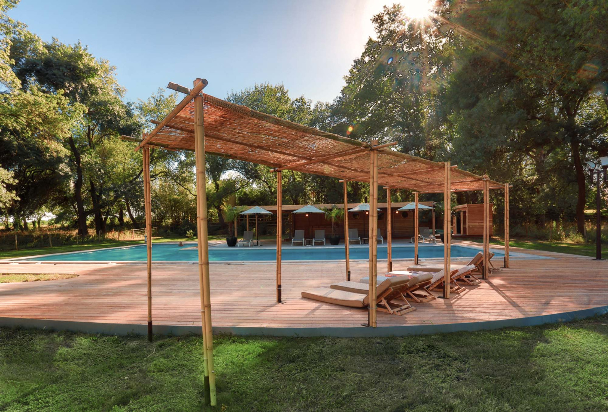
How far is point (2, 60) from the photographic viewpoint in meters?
11.6

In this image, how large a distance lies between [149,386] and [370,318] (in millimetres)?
2539

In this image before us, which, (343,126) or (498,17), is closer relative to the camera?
(498,17)

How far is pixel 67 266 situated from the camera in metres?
9.89

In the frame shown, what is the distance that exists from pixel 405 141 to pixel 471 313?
20216 mm

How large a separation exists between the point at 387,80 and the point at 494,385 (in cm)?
2326

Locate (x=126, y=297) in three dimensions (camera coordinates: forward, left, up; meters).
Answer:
(5.54, 3.20, -1.65)

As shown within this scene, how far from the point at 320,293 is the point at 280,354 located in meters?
1.86

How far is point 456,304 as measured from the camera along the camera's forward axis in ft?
16.3

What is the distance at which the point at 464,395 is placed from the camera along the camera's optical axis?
265 centimetres

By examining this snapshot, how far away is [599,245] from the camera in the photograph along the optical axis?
30.3 ft

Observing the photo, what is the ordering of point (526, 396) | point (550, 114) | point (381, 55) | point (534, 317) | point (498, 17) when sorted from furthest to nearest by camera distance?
point (381, 55)
point (550, 114)
point (498, 17)
point (534, 317)
point (526, 396)

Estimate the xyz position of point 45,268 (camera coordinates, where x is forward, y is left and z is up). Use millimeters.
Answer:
(9492, 7980, -1926)

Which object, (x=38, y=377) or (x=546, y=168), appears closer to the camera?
(x=38, y=377)

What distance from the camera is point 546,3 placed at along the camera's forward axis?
961 cm

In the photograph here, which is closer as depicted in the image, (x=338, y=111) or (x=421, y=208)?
(x=421, y=208)

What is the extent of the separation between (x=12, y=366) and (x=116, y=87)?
94.3ft

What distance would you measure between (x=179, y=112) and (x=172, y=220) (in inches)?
1204

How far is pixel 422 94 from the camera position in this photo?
2317 cm

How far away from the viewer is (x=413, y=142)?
74.3 ft

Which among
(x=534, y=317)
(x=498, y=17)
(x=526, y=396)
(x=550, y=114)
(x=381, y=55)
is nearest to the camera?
(x=526, y=396)

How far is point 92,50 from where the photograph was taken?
2205 cm

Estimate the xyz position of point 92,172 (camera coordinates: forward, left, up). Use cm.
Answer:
(2277, 1561, 247)
